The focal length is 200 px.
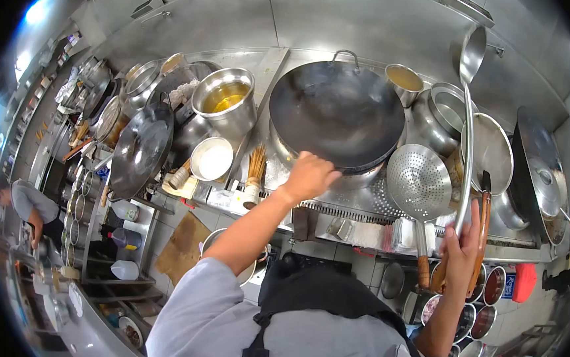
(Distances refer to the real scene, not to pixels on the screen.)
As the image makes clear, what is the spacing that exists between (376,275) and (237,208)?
113.1 centimetres

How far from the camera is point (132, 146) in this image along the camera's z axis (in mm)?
806

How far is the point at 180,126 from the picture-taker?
0.816 m

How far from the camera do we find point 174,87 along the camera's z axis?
0.989m

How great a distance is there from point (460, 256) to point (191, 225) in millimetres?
1639

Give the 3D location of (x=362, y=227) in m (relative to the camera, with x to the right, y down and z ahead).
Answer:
(0.248, 0.157, 0.609)

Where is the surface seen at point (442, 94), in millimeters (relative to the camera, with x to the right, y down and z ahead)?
(778, -423, 724)

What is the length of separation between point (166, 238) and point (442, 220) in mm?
1948

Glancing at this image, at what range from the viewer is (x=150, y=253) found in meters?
1.482

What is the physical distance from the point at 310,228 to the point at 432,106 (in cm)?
71.3

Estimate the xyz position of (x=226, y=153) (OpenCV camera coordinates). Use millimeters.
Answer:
(-208, -87, 705)

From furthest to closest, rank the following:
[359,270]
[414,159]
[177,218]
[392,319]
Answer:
[177,218] → [359,270] → [414,159] → [392,319]

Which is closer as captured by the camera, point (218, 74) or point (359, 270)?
point (218, 74)

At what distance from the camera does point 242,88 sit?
72.8 cm

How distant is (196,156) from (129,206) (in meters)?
1.236

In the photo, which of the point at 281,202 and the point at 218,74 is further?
the point at 218,74

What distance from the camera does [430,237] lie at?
51.0 centimetres

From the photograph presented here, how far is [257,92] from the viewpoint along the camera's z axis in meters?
0.875

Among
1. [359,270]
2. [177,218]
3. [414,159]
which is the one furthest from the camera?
[177,218]

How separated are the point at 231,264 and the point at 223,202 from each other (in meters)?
0.372

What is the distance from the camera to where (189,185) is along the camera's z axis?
0.742 meters

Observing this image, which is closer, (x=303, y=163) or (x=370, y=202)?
(x=303, y=163)

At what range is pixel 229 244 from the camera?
0.364 meters
